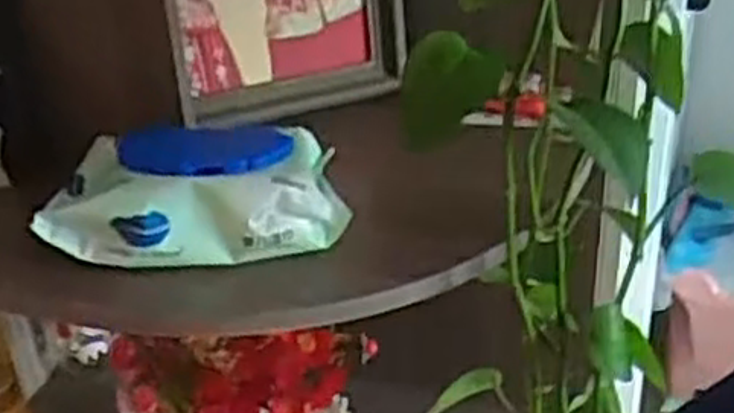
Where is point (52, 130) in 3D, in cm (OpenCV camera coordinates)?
(-24.6, -5.9, 82.7)

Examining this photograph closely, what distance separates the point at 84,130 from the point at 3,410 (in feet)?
1.137

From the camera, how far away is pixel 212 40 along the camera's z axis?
2.670 ft

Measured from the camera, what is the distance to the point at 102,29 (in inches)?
30.47

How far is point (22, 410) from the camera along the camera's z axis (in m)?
1.045

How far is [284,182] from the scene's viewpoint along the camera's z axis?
0.665 metres

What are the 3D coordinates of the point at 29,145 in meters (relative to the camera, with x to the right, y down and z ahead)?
(-0.259, -0.046, 0.811)

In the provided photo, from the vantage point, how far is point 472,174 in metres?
0.839

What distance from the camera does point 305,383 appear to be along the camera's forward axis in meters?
0.844

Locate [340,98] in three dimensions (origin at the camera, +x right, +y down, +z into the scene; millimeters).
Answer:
(-22, -88, 871)

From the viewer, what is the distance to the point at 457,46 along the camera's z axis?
0.597 meters

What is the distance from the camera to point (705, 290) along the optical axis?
1906mm

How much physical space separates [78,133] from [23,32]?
3.66 inches

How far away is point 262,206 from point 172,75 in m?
0.194

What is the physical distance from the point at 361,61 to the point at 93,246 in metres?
0.320

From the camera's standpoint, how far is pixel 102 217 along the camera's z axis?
25.93 inches
